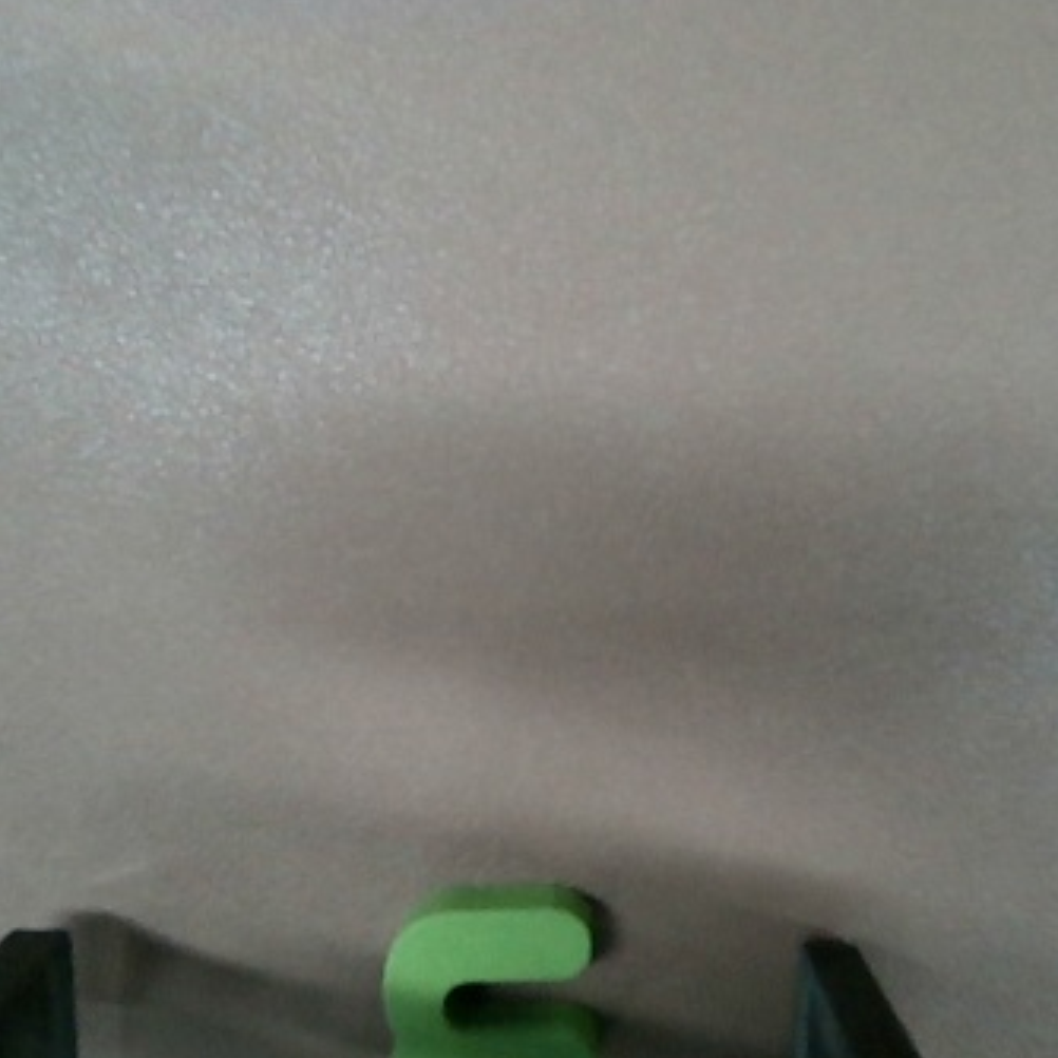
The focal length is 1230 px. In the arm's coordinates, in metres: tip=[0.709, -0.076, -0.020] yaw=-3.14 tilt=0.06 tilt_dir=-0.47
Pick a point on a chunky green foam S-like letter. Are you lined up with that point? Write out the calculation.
Chunky green foam S-like letter: pixel (464, 1043)
Where the gripper would land: (436, 1001)
Offset right in the picture ≈ 0.006 m
Offset up in the picture ≈ 0.005 m (measured in the arm's xy plane; from this camera angle, the point appears below the landing spot)
Picture right, in the arm's axes = (cos(yaw), sin(yaw)) = (cos(-3.14), sin(-3.14)) = (-1.000, -0.002)
Picture up, in the arm's axes = (-sin(yaw), cos(yaw)) = (0.002, -1.000)
Move = offset right × picture right + offset up × picture up = 0.006 × (-1.000, -0.002) + 0.005 × (0.002, -1.000) = (-0.006, -0.005) m
Goal = tip + move = (0.709, -0.076) + (-0.006, -0.005) = (0.703, -0.081) m
Length of the move = √((-0.006)² + (-0.005)²) = 0.008 m
Lined up (within 0.02 m)? 0.008 < 0.02, so yes
